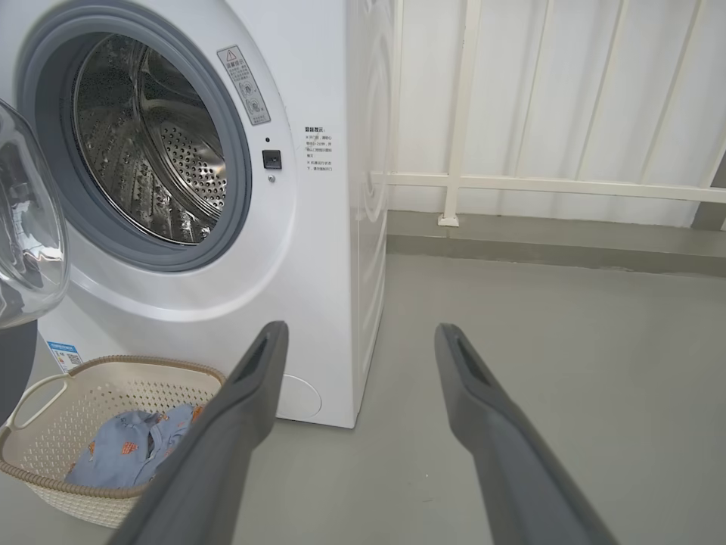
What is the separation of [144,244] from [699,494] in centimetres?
90.5

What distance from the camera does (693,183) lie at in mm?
1149

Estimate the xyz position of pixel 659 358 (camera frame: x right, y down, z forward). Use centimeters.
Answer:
(63.0, 18.3, 81.3)

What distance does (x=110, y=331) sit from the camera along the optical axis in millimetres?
606

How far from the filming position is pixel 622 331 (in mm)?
894

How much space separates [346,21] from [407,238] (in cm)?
90.7

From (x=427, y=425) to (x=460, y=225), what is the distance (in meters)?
0.786

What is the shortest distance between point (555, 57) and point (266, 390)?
4.191 feet

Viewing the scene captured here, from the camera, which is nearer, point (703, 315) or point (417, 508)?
point (417, 508)

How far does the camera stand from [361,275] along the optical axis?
0.546 metres

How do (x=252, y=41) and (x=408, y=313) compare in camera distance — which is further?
(x=408, y=313)

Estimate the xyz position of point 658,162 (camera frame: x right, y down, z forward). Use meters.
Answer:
(0.881, -0.329, 1.136)

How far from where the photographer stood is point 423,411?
0.689m

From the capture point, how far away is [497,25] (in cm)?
103.6

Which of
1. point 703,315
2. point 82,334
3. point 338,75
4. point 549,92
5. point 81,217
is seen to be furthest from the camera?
point 549,92

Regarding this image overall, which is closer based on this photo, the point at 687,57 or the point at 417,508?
the point at 417,508

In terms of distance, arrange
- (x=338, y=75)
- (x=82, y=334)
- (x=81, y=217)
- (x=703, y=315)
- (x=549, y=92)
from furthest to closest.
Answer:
(x=549, y=92), (x=703, y=315), (x=82, y=334), (x=81, y=217), (x=338, y=75)

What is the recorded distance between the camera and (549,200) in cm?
130.8

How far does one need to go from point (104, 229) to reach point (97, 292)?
105 mm

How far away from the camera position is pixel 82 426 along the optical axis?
0.585 m

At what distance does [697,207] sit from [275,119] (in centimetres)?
144.8

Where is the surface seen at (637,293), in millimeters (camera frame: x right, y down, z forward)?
(742, 56, 1040)

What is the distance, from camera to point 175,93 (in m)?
0.685
